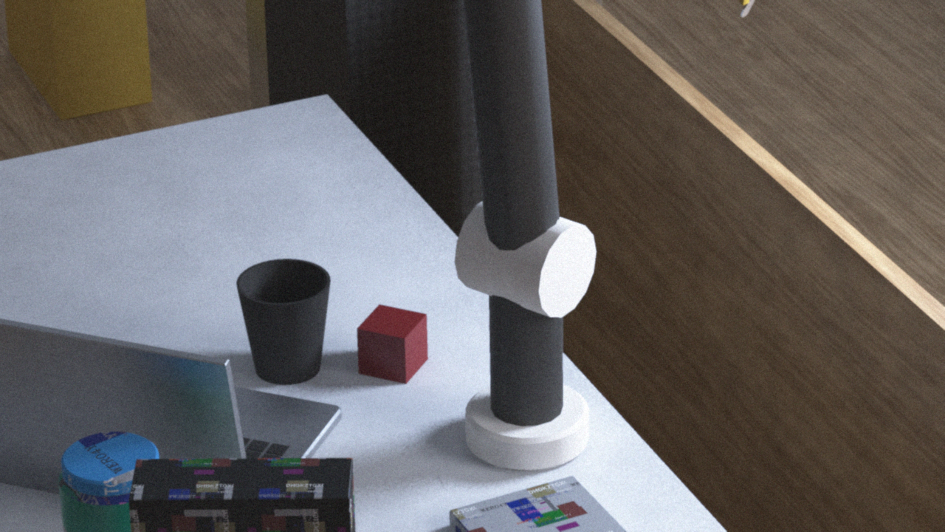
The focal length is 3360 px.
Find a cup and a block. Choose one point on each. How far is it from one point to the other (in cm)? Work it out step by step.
Cup: pixel (285, 318), depth ≈ 308.0 cm
Block: pixel (392, 343), depth ≈ 311.0 cm
Gap across the image ≈ 10.0 cm
Depth gap = 311.0 - 308.0 = 3.0 cm
Distance = √(gap across the image² + depth gap²) = √(10.0² + 3.0²) = 10.4 cm
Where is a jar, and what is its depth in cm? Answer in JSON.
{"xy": [100, 481], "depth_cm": 274.4}
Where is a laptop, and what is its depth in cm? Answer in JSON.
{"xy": [137, 399], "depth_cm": 285.2}
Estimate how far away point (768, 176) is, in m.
3.150
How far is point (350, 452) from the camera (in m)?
3.022
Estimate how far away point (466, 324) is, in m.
3.220
